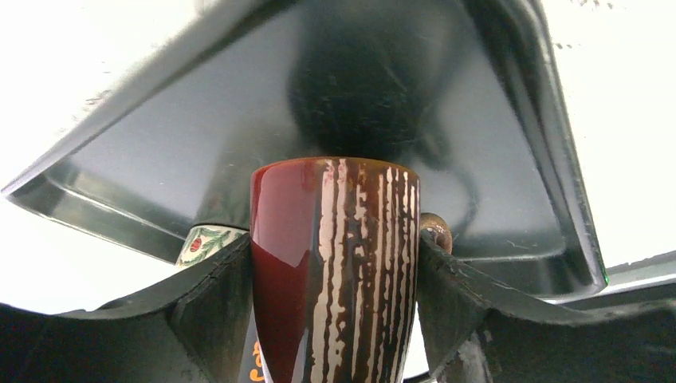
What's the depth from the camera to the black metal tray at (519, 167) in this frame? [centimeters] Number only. 15
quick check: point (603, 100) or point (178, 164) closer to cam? point (603, 100)
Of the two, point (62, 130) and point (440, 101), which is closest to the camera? point (440, 101)
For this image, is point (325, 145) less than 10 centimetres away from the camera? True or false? False.
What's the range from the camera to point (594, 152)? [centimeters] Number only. 13
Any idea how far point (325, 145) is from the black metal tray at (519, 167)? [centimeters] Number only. 8
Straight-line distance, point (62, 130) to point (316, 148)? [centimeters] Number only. 15
